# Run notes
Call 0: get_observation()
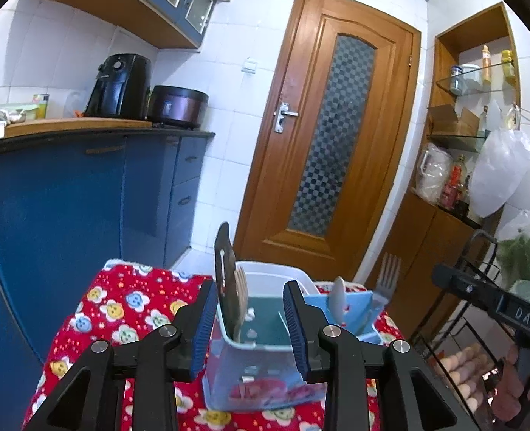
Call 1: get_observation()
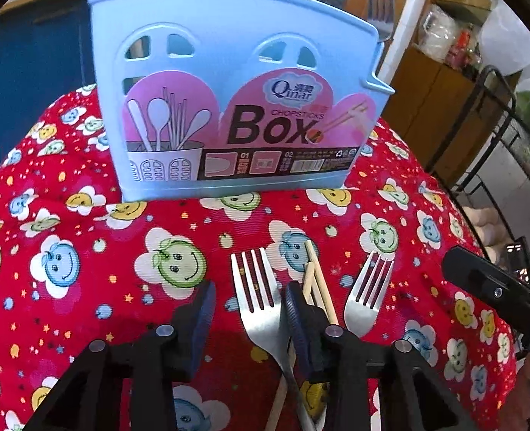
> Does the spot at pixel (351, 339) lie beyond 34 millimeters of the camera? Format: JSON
{"value": true}
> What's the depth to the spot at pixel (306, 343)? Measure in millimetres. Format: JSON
{"value_mm": 75}
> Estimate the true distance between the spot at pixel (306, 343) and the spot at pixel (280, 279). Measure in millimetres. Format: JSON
{"value_mm": 55}
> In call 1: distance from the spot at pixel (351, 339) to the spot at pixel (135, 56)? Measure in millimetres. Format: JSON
{"value_mm": 145}
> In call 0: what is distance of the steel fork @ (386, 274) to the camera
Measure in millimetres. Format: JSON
{"value_mm": 240}
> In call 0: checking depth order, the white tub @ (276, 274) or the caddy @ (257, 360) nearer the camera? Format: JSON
{"value": "caddy"}
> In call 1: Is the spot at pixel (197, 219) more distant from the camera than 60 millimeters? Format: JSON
{"value": true}
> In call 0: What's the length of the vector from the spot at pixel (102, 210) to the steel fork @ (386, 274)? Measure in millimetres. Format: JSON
{"value_mm": 682}
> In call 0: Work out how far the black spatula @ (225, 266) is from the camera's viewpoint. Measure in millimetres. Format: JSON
{"value_mm": 174}
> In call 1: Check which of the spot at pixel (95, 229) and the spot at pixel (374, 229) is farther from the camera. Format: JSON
{"value": "spot at pixel (374, 229)"}
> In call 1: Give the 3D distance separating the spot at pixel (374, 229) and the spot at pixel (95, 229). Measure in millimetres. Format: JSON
{"value_mm": 193}
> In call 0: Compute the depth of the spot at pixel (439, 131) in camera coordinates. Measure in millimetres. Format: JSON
{"value_mm": 961}
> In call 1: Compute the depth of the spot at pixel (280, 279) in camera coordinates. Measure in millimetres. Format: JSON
{"value_mm": 128}
